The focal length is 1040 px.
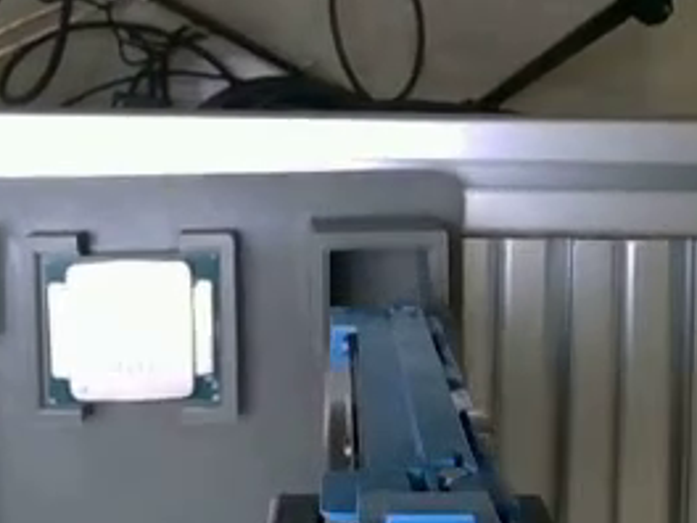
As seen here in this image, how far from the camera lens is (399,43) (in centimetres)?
114.6

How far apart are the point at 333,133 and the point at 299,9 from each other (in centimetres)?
84.4

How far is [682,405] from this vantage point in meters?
0.346

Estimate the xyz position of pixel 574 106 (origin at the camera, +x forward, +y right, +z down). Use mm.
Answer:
(1162, 254, -175)

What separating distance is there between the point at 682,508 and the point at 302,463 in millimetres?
125

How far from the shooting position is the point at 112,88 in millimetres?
1095

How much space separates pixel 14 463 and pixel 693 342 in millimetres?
220

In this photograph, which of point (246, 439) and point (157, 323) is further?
point (246, 439)

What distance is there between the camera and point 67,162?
32.6cm

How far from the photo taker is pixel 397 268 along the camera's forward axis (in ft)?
1.049

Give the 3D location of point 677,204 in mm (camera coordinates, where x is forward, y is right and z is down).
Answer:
(336, 106, -19)

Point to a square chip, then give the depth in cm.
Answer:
(122, 326), 31.6 cm

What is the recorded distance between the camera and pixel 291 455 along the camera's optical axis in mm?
337

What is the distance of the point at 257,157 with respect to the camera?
1.076ft

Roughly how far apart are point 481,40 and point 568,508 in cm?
86.9

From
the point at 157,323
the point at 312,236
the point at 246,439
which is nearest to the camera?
the point at 312,236

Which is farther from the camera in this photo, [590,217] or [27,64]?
[27,64]

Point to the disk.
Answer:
[397,408]

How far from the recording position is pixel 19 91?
3.318 feet
